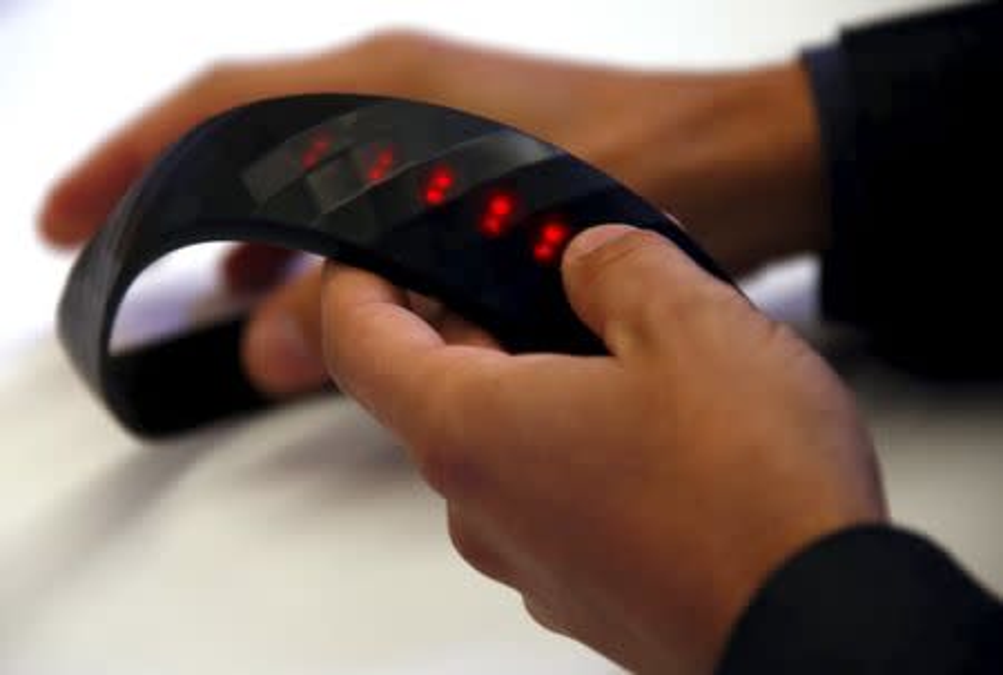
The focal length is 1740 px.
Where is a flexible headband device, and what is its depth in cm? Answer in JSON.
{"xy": [353, 214], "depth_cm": 44.9}
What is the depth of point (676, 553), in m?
0.377
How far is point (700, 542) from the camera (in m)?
0.375
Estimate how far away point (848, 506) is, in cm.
36.8
